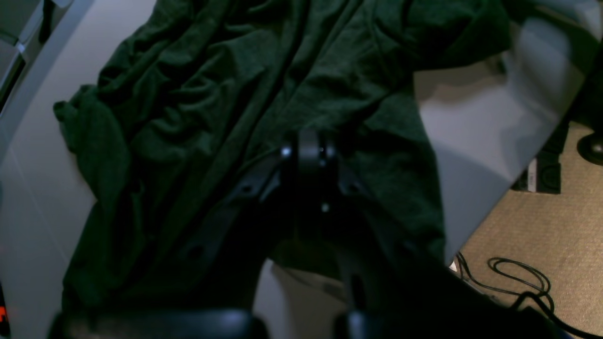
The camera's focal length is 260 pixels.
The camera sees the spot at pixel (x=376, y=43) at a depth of 19.5 cm.
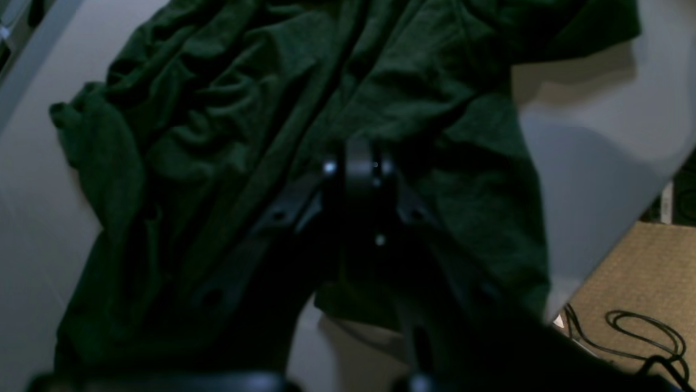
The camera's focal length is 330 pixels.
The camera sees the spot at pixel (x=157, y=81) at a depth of 29.8 cm.
